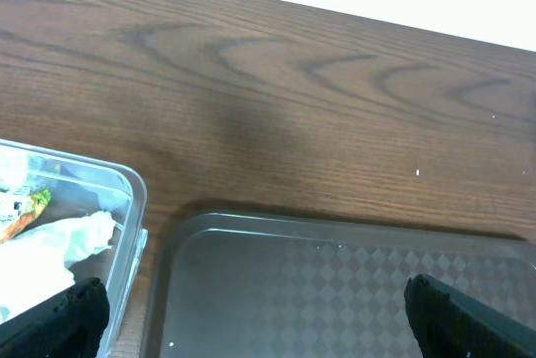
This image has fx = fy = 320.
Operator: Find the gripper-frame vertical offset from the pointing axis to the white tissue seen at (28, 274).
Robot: 8.9 cm down
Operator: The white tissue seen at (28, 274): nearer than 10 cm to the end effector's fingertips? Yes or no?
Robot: no
